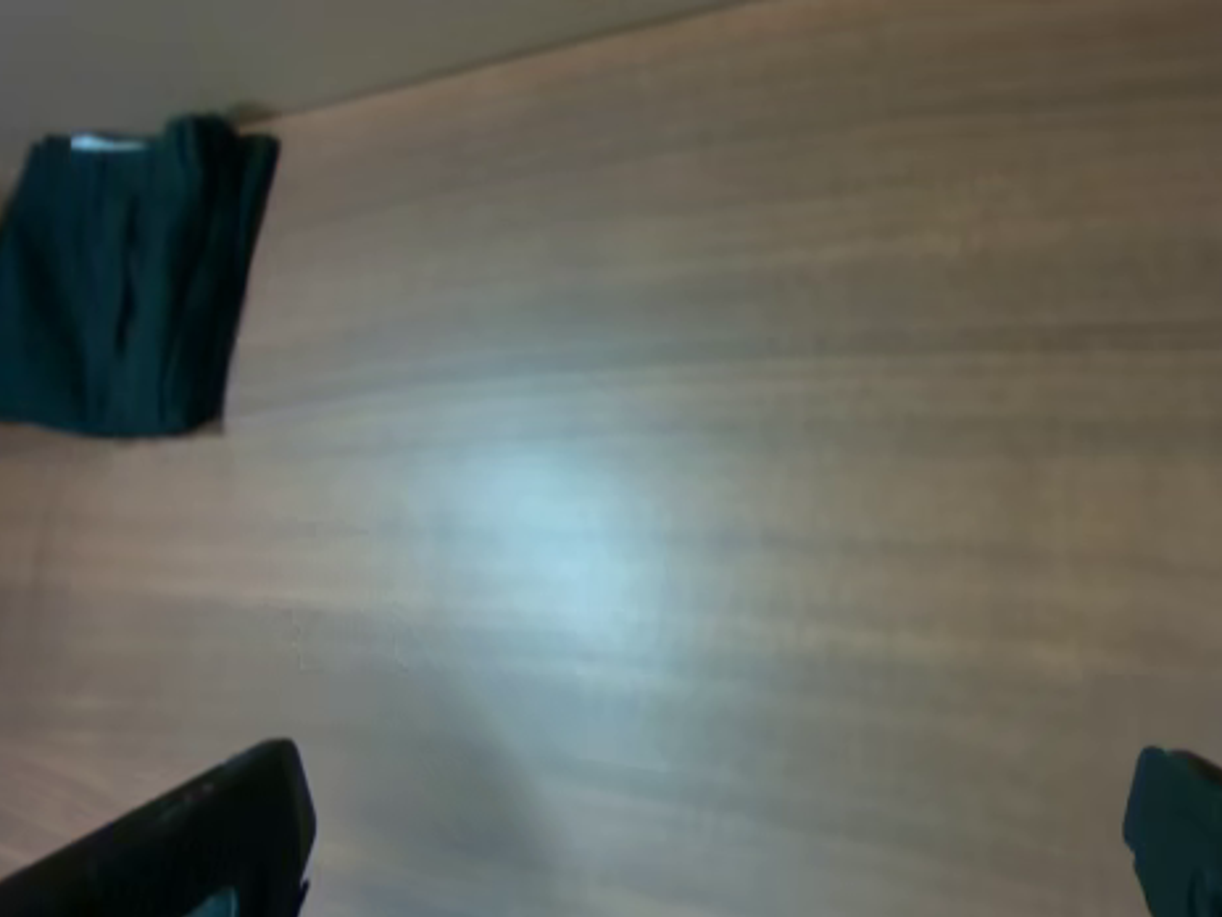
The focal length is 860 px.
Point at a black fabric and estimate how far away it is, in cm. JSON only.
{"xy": [98, 330], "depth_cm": 65.4}
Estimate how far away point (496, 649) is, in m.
0.483
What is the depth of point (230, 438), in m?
0.604
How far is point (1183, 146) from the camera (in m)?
0.399
